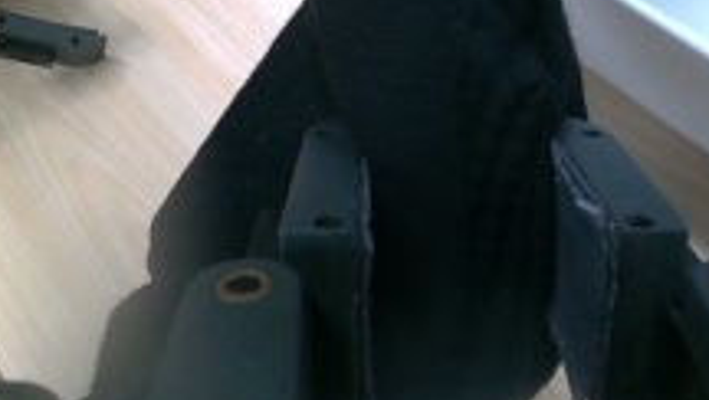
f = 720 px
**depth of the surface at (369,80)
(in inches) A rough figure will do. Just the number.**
4

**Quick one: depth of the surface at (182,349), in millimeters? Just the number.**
62

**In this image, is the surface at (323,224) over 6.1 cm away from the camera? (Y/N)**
Y.

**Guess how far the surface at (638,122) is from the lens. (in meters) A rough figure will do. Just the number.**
0.21

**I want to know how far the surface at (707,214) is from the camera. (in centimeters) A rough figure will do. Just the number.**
20

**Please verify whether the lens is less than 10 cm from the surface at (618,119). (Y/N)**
N.

